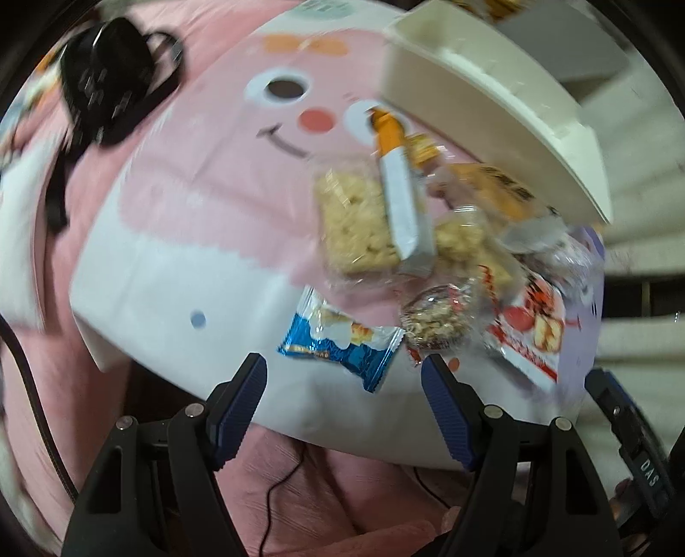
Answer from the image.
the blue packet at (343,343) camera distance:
19.4 centimeters
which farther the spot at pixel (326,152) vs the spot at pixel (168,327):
The spot at pixel (326,152)
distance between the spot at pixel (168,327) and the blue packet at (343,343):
13.8 centimeters
